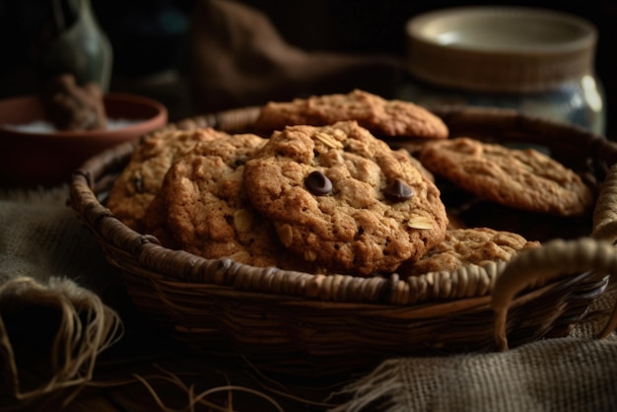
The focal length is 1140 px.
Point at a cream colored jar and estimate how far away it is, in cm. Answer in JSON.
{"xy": [506, 62], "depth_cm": 69.5}
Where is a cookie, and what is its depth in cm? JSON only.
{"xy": [344, 198], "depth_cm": 44.5}
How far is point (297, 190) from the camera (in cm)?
43.6
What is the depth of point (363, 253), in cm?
42.5
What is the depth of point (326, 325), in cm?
40.7
